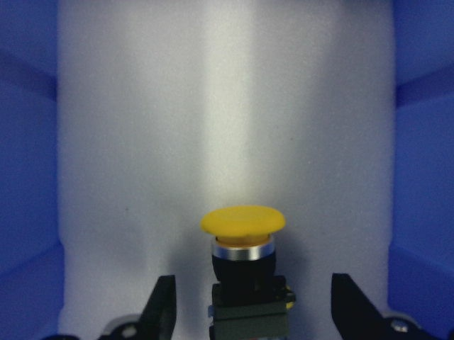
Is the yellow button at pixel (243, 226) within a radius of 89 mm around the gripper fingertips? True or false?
True
